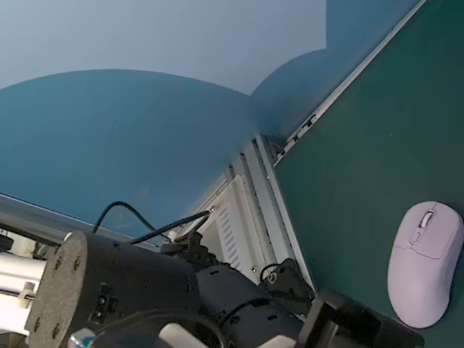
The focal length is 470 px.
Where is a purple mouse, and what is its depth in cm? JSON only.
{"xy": [427, 260], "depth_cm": 42.5}
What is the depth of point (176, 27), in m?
0.590
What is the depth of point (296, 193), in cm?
63.6
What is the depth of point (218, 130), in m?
0.711
